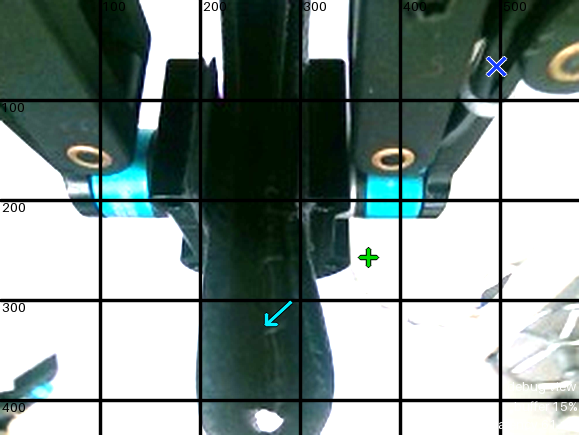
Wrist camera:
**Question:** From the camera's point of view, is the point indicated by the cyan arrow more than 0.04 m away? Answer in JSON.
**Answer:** {"value": true}

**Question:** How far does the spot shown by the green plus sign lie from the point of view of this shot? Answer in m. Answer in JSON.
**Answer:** {"value_m": 0.354}

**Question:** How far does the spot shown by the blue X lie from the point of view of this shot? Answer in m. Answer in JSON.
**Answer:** {"value_m": 0.064}

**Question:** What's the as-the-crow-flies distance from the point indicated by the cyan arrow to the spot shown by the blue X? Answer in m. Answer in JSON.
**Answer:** {"value_m": 0.050}

